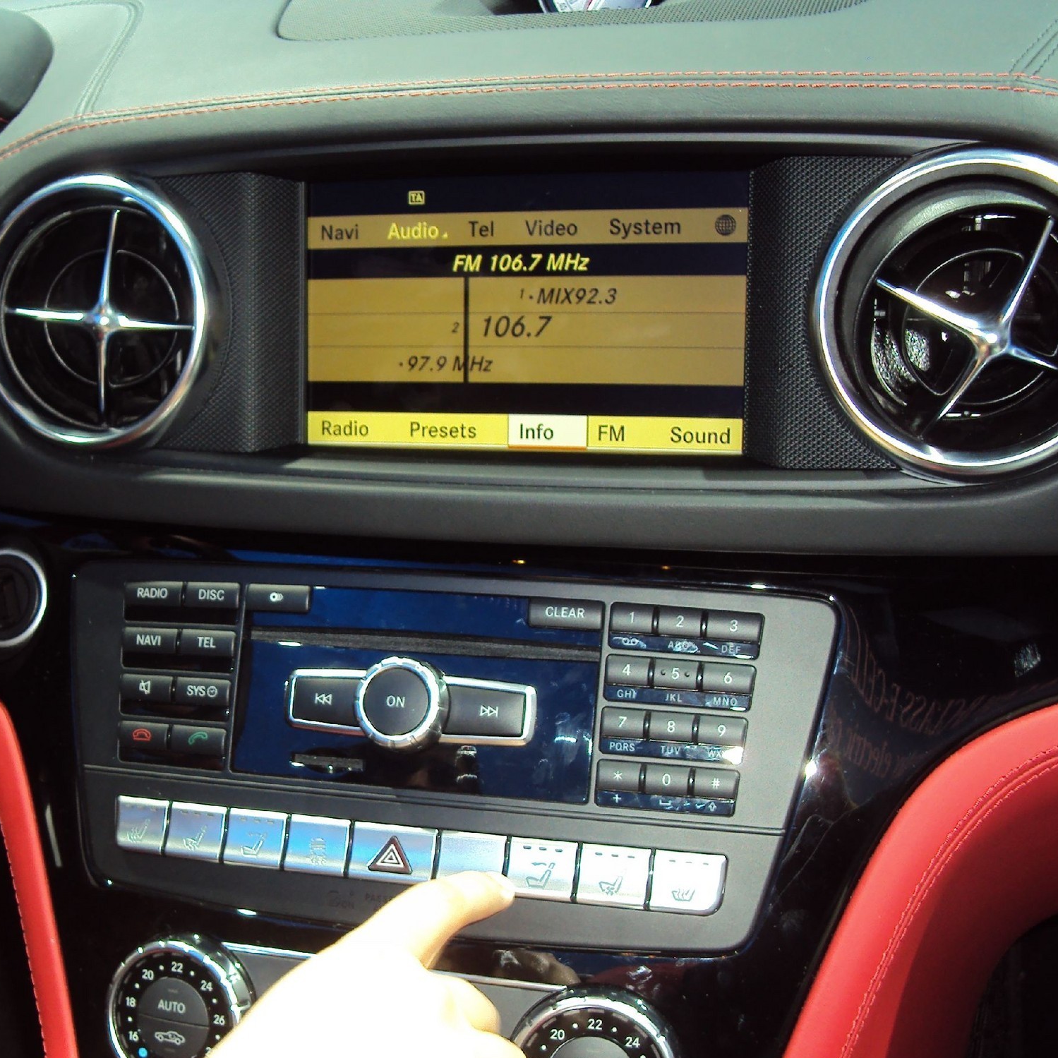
> how far away is the radio control panel located at [445, 743] from the camera in this shot
The range from the camera to the radio control panel located at [445, 743] is 61.1 centimeters.
> In this photo, does the row of silver buttons located at [423, 855] lie less than 40 centimeters from the point the shot was taken from? Reply YES or NO.
NO
> What's the camera depth reading for the chrome air vent ring located at [980, 311]?
The chrome air vent ring located at [980, 311] is at a depth of 55.6 centimeters.
> Find the distance between pixel [43, 195] and the camera.
Relative to the camera, pixel [43, 195] sits at a depth of 62.3 centimeters.
